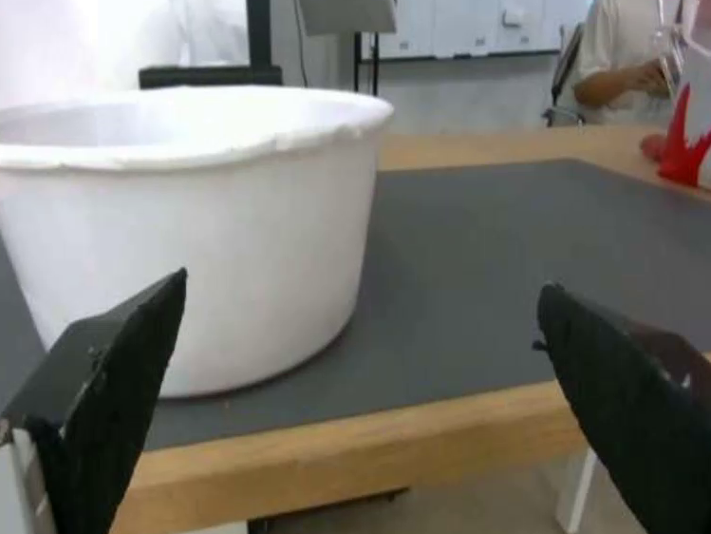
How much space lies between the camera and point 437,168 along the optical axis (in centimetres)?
62.8

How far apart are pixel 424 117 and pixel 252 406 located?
122.83 inches

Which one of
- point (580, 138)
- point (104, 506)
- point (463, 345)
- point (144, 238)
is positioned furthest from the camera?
point (580, 138)

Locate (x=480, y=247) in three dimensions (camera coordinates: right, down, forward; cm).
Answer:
(10.6, -1.2, 40.5)

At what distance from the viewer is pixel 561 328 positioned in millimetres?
118

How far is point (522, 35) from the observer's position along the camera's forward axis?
3086 millimetres

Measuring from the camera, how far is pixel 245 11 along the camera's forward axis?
0.698 metres

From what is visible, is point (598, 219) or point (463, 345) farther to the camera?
point (598, 219)

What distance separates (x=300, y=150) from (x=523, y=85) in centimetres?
347.2

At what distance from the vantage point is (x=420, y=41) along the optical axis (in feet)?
9.485

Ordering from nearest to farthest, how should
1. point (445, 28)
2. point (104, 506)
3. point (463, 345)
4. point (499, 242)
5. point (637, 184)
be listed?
point (104, 506) < point (463, 345) < point (499, 242) < point (637, 184) < point (445, 28)

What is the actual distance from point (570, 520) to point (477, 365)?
1.135 metres

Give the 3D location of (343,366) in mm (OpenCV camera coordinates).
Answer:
(-7, 42, 258)

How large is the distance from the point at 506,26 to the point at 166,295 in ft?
10.800

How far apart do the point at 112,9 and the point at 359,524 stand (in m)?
1.022

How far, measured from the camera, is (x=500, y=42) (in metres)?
3.046

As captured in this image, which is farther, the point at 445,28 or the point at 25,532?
the point at 445,28

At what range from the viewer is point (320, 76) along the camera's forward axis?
2.990 metres

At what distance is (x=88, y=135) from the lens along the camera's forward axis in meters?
0.322

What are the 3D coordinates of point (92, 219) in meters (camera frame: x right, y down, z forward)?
(-0.108, -0.015, 0.183)

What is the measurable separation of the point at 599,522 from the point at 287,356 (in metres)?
1.308

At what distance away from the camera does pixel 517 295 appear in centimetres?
33.3
